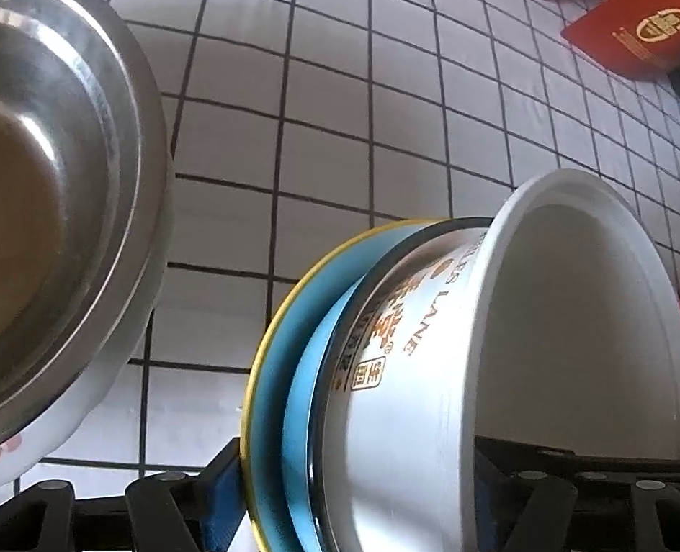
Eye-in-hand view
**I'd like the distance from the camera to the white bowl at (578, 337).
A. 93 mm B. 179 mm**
B

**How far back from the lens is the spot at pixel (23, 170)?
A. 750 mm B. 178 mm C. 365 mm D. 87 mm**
B

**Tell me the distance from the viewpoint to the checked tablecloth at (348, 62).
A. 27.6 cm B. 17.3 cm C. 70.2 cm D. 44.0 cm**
A

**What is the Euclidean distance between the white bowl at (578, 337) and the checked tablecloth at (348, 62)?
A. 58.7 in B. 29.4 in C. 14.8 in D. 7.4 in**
D

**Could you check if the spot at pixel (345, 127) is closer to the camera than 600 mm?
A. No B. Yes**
B

